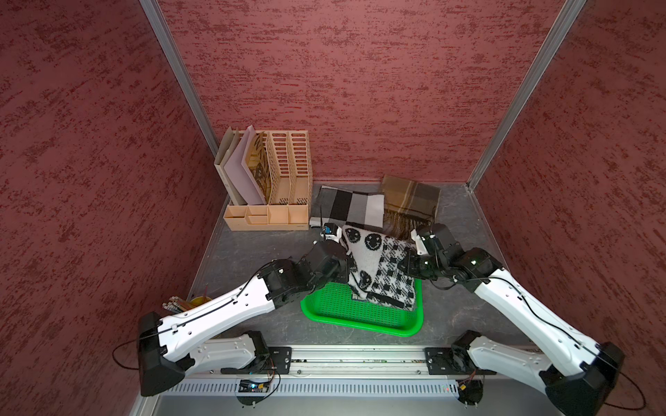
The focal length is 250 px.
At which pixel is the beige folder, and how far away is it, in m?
(235, 199), 0.993 m
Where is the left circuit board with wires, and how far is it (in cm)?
(245, 386), 73.1 cm
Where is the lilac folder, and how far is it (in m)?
(247, 190), 1.012 m
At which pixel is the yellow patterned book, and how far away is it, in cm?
(257, 163), 101.2 cm
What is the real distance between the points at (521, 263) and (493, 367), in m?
0.500
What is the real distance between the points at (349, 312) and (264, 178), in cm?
63.2
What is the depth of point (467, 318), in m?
0.842
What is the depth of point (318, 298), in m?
0.874
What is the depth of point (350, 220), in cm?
107.8
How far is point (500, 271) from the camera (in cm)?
49.6
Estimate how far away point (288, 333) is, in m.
0.808
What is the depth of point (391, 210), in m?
1.102
